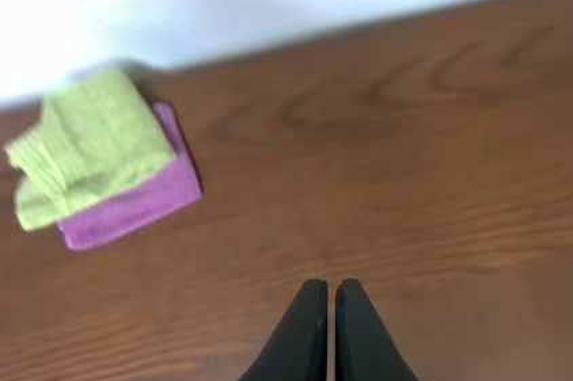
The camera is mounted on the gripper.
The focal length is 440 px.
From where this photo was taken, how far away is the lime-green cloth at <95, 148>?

The depth is 0.480 meters.

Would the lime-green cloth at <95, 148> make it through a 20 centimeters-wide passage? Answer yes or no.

yes

